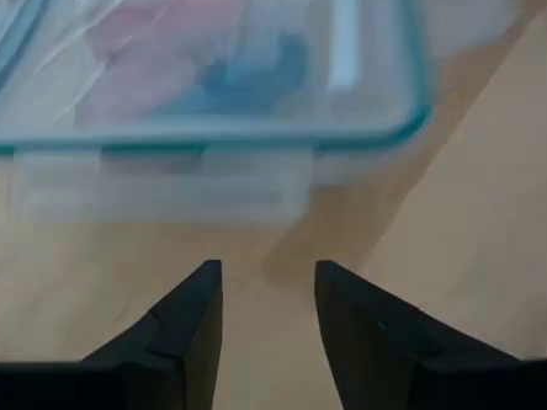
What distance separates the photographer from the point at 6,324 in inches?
8.69

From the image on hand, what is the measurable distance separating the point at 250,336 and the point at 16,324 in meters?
0.140

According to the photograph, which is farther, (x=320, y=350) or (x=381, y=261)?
(x=381, y=261)

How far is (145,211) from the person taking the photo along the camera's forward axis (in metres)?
0.266

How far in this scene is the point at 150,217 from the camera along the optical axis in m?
0.263

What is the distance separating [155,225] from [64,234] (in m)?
0.063

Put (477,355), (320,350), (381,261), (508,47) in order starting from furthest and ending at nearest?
1. (508,47)
2. (381,261)
3. (320,350)
4. (477,355)

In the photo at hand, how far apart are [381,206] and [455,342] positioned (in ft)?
0.648

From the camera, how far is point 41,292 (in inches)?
9.13

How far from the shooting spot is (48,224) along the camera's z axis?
10.27 inches

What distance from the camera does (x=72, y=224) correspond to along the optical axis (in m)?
0.261

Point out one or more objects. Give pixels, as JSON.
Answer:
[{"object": "blue bandage", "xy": [249, 76]}]

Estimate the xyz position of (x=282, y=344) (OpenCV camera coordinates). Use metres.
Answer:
(0.004, 0.074, 0.213)

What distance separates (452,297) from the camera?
22.5 centimetres

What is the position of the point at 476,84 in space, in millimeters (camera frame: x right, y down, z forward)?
(149, -89, 311)

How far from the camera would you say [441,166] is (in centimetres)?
27.5

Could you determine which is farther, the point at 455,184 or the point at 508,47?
the point at 508,47

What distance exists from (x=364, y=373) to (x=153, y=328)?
0.042 m
